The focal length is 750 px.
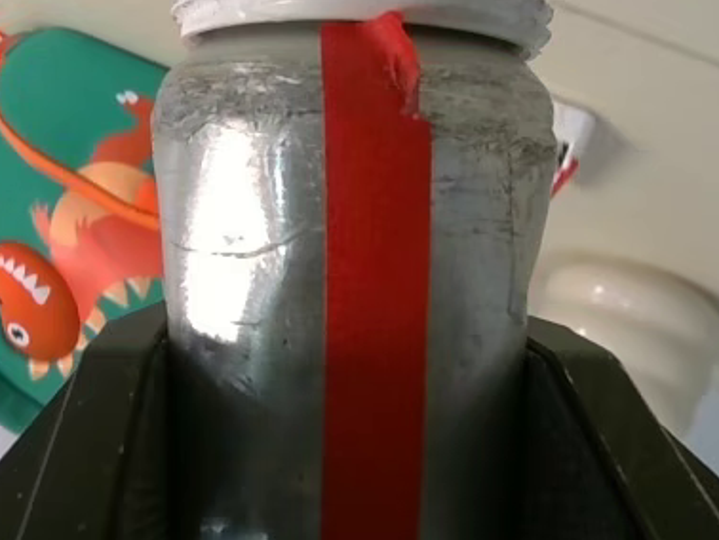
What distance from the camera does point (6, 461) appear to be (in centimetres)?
6.3

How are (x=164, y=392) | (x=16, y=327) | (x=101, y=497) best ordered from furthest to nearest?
(x=16, y=327)
(x=164, y=392)
(x=101, y=497)

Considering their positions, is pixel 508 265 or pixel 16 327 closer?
pixel 508 265

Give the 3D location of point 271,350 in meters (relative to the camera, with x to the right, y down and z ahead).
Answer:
(-0.009, 0.008, 0.072)

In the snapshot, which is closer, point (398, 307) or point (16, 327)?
point (398, 307)

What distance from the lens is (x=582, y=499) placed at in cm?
6.9

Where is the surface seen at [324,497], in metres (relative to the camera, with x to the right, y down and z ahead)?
(-0.003, 0.022, 0.073)

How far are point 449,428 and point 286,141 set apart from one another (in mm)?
32

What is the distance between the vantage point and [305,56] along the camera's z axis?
0.232 ft

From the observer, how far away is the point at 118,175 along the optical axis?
34.3 cm

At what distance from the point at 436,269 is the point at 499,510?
2.8 centimetres

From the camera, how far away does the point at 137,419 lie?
0.068 m

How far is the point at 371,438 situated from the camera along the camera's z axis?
0.237 ft

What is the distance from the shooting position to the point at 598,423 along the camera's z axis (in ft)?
0.233

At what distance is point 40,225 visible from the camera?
13.98 inches

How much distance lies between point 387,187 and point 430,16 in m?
0.018

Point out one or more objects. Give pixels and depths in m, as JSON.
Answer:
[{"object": "jar", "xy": [352, 369], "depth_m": 0.071}, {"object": "backpack", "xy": [27, 276], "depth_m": 0.367}]
